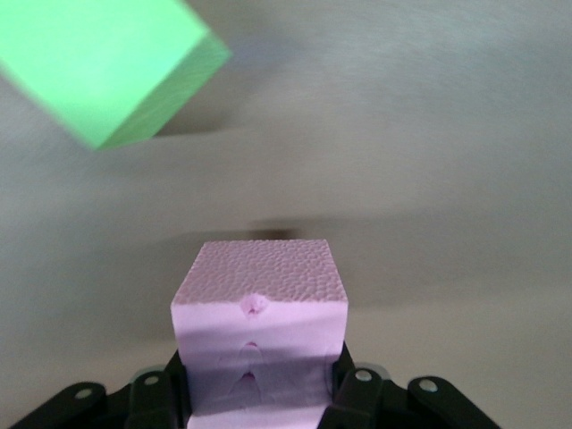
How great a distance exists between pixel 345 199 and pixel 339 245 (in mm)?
28

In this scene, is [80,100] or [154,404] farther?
[80,100]

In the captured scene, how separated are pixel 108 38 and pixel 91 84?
0.054ft

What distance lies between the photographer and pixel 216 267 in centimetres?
14.0

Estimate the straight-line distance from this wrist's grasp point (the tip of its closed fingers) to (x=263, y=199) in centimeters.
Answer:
7.7

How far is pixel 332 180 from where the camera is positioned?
19.5 cm

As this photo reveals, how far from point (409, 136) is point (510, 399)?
20.9 centimetres

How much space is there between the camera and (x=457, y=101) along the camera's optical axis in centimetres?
18.2

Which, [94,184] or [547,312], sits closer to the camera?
[94,184]

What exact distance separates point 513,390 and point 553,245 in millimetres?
113

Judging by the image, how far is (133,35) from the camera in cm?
11.4

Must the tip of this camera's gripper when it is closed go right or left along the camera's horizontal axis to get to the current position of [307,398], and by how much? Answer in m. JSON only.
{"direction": "right", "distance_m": 0.018}

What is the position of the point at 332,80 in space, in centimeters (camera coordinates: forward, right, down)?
(17.8, 2.3, -7.0)

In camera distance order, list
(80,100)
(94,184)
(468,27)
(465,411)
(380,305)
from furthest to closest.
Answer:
(380,305), (94,184), (468,27), (80,100), (465,411)

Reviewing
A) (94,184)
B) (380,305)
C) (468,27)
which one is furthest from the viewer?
(380,305)

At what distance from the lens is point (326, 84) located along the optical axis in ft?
0.584

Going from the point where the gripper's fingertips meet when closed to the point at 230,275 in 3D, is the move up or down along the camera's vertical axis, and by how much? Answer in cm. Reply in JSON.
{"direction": "up", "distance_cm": 3.7}

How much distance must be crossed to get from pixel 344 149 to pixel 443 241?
8.3 cm

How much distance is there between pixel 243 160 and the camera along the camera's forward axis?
19.0 centimetres

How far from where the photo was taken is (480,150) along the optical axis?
0.190m

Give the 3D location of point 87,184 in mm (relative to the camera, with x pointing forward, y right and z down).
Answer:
(192, -112, -18)

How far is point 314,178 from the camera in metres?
0.194

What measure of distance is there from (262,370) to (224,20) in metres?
0.159

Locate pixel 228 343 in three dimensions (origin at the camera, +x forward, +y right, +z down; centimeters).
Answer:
(11.7, -2.0, 4.3)

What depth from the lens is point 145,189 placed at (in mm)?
194

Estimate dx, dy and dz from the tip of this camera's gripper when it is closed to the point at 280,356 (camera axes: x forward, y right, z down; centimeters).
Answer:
(-4.4, 0.8, -1.1)
